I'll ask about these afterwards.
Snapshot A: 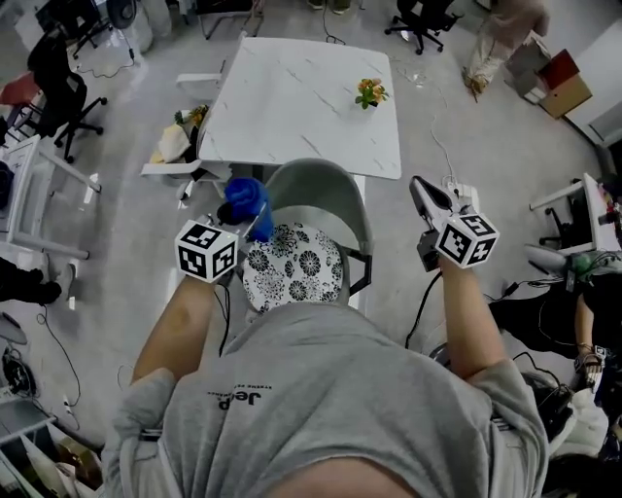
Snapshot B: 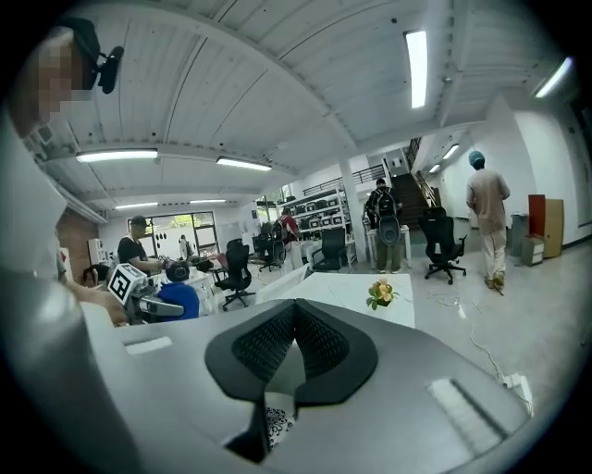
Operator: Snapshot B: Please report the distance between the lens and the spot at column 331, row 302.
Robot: About 0.66 meters.
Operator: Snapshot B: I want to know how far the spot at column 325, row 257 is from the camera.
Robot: About 2.60 meters.
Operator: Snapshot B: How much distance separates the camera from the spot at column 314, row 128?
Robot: About 2.30 meters.
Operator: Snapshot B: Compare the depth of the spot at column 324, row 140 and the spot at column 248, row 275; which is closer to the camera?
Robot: The spot at column 248, row 275.
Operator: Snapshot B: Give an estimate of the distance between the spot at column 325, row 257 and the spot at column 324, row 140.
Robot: About 2.54 meters.
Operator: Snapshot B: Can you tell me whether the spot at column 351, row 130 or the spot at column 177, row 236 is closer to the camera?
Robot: The spot at column 351, row 130.
